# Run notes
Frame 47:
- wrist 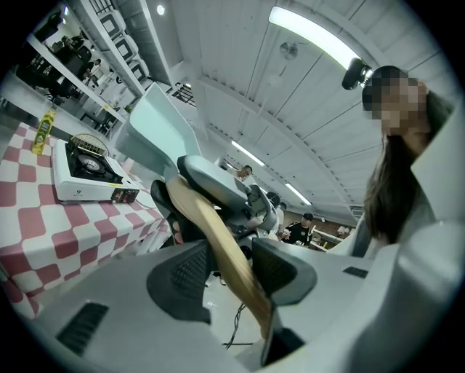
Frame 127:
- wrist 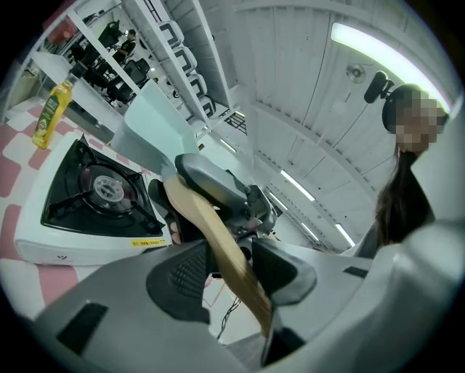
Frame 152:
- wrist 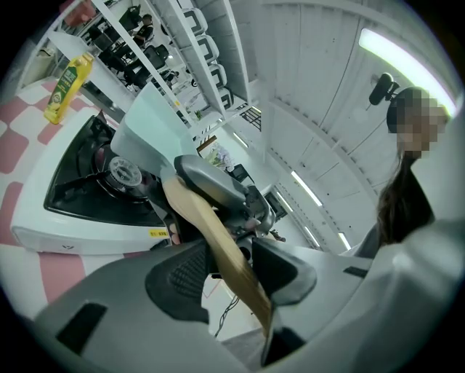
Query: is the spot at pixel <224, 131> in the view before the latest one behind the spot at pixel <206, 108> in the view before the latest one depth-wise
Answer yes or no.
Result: yes
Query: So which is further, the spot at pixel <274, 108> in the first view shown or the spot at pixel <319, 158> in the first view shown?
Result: spot at pixel <319, 158> in the first view shown
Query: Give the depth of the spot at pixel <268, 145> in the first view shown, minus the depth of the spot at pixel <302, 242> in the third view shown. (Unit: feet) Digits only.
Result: -4.1
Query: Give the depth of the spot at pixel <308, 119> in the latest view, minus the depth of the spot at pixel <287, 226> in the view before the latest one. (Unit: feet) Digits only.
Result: -9.0
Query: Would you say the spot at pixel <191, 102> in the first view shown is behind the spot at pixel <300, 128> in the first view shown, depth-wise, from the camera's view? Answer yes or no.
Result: yes
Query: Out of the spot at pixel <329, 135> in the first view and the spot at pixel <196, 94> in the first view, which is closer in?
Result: spot at pixel <329, 135> in the first view
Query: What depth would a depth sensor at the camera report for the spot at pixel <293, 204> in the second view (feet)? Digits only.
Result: 14.3
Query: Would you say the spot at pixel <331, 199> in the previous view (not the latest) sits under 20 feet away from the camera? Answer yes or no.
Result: yes
